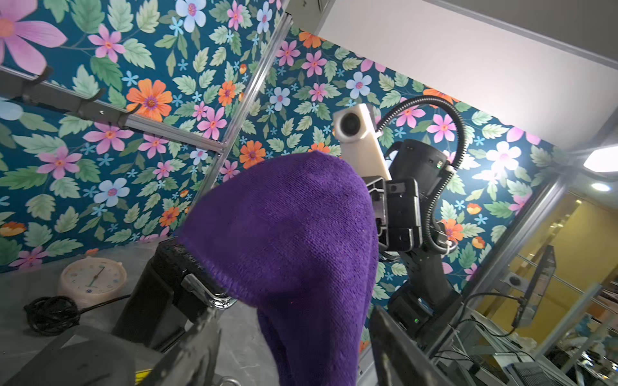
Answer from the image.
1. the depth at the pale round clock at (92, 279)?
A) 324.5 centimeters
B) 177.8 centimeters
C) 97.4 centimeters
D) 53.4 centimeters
D
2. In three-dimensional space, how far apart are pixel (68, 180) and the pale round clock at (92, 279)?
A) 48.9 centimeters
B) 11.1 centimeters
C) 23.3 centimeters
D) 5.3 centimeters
C
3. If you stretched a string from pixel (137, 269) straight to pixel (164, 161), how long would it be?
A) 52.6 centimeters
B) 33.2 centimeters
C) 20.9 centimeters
B
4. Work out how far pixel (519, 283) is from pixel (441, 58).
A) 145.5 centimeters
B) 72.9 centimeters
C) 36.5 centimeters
B
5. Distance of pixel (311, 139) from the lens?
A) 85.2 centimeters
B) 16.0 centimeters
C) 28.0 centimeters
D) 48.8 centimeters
A
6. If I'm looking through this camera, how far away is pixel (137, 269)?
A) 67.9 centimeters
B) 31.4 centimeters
A
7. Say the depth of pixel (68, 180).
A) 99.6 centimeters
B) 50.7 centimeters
B
